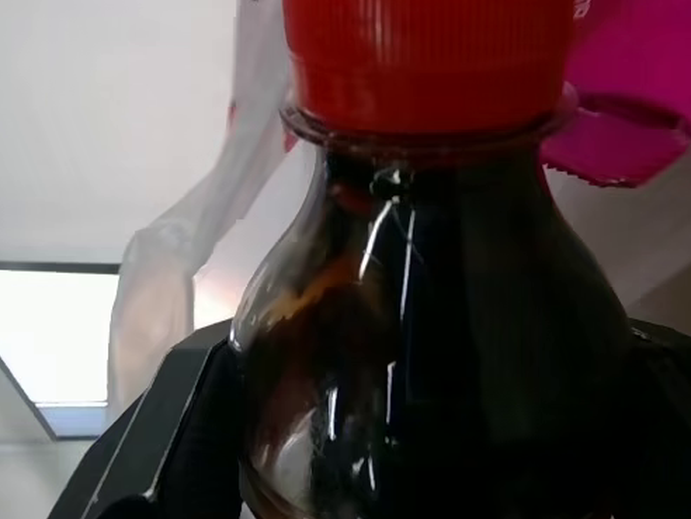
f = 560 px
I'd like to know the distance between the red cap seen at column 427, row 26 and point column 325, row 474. 5.1 cm
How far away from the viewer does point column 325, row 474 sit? 6.6 cm
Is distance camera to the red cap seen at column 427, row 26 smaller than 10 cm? yes
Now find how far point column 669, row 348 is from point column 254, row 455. 5.6 cm
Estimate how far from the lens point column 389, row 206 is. 6.3 cm
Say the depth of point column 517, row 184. 6.4 cm
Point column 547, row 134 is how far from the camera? 6.2 cm
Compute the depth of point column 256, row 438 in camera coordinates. 7.3 cm
